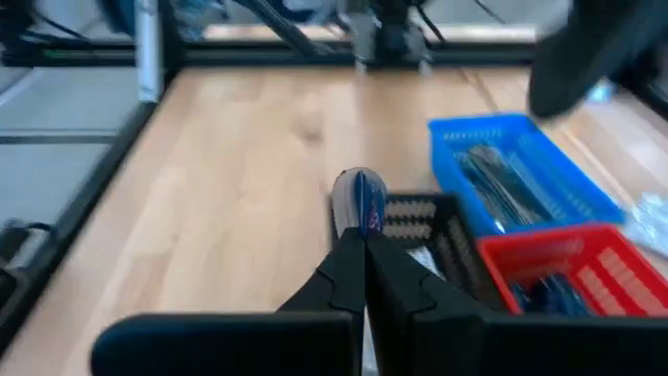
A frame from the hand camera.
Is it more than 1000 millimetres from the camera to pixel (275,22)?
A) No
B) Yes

A)

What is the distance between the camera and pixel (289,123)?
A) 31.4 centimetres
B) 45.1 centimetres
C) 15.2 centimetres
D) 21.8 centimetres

B)

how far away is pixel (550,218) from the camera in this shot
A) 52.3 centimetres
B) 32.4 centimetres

B)

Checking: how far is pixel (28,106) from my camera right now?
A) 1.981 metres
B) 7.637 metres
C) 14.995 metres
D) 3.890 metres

A)

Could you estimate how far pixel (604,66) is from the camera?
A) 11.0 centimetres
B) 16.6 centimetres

A)

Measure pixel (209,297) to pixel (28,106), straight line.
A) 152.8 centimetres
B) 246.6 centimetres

B)

